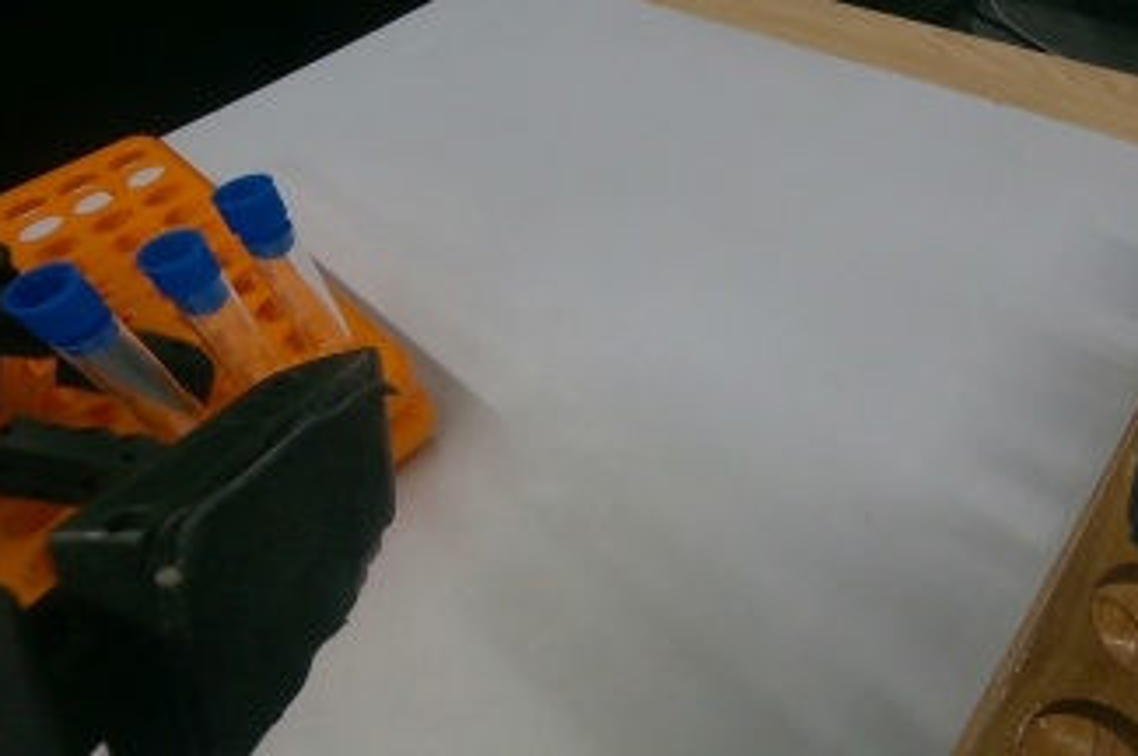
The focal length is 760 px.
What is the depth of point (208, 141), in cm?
45.9
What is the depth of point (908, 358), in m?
0.287
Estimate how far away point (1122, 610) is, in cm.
13.6
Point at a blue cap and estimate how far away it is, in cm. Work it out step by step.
Position in the image: (173, 257)
Opposite edges: (158, 235), (215, 306)
Apparent size = √((215 - 158)² + (306 - 235)²) = 91 px
Real size ≈ 2.2 cm
Depth = focal length · real size / apparent size = 760 · 2.2 / 91 = 18.4 cm
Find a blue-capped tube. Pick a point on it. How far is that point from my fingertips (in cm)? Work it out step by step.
Where the fingertips would meet: at (741, 379), depth ≈ 11.2 cm
Blue-capped tube: at (50, 299), depth ≈ 17.4 cm
Ahead = object depth - fingertip depth = 17.4 - 11.2 = 6.2 cm
Right of the fingertips ≈ -15.4 cm
Down from the fingertips ≈ -1.5 cm
Distance = √(ahead² + right² + down²) = √(6.2² + (-15.4)² + (-1.5)²) = 16.7 cm
